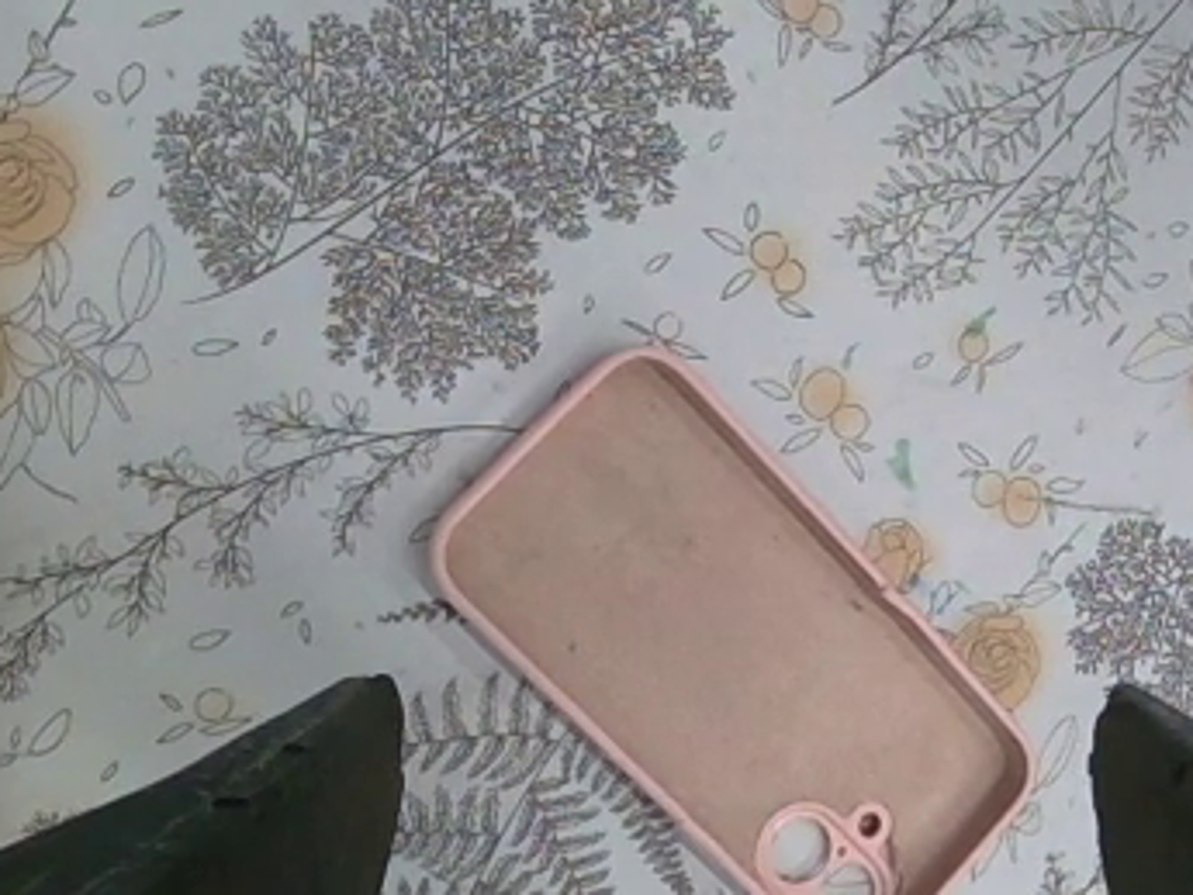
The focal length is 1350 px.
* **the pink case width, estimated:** 0.075 m
